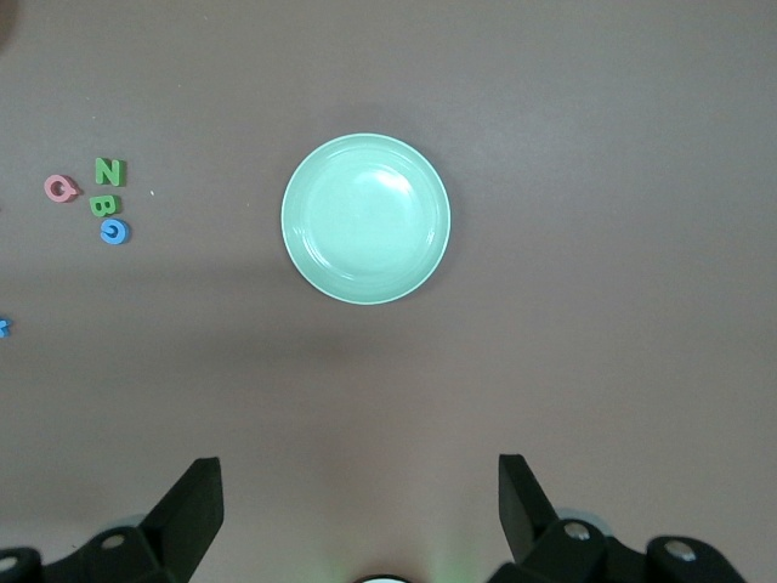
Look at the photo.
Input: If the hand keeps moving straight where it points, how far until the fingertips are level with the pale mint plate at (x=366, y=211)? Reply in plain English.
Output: That'd be 0.419 meters.
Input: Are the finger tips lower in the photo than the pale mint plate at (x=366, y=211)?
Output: Yes.
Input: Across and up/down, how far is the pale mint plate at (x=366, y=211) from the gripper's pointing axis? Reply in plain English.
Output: You'd move 0.016 meters to the left and 0.110 meters up.
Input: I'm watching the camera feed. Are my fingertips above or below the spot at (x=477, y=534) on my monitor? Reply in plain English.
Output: In the camera image, the fingertips are above the spot at (x=477, y=534).
